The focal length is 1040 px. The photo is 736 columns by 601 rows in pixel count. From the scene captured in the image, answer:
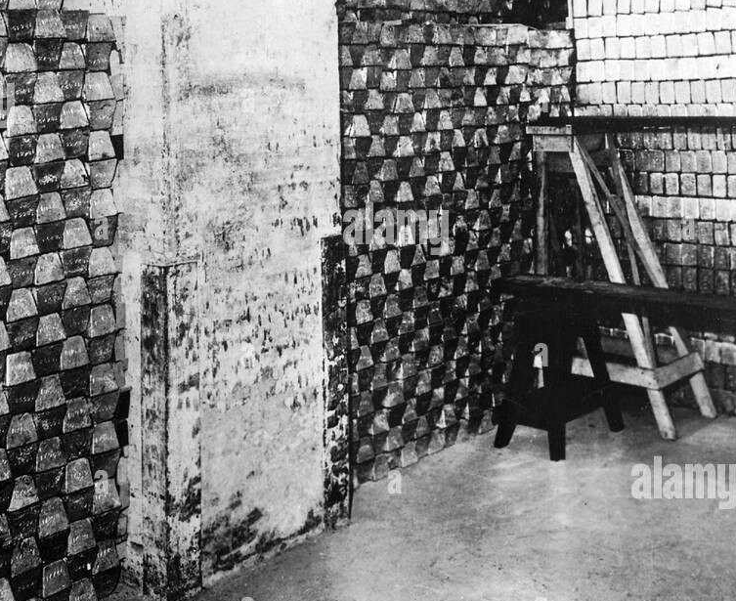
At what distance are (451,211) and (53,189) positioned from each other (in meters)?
2.43

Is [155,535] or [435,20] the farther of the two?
[435,20]

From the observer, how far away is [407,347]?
17.6ft

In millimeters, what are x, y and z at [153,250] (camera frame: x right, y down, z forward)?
(-797, -187, 3887)

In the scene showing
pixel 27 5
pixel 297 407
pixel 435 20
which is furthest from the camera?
pixel 435 20

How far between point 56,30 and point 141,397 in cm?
138

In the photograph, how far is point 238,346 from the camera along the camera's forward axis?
4131 millimetres

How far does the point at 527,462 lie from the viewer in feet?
17.8

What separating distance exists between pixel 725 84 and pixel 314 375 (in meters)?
2.99

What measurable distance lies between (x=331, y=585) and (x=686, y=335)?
2964 mm

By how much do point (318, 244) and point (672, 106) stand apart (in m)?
2.66

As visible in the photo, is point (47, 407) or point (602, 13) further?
point (602, 13)

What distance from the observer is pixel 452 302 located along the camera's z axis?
564 cm

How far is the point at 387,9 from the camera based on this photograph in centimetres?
513

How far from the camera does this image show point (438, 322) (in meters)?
5.54

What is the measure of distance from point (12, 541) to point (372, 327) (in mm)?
2084

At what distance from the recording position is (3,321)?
364 cm

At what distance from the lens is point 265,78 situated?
163 inches

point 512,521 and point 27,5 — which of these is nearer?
point 27,5

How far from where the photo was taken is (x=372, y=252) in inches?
203

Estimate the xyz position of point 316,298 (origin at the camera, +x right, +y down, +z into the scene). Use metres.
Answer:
(-0.22, -0.01, 4.46)

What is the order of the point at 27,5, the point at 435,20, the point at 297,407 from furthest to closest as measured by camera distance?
the point at 435,20 > the point at 297,407 > the point at 27,5

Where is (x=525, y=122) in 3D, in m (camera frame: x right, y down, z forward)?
(0.92, -1.04, 6.03)
